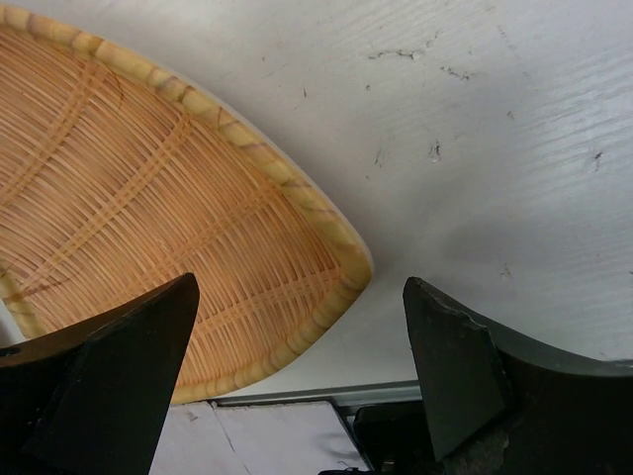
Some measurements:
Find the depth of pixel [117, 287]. about 21.9 cm
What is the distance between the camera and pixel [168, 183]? about 17.5 cm
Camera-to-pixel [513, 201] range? about 13.9 cm
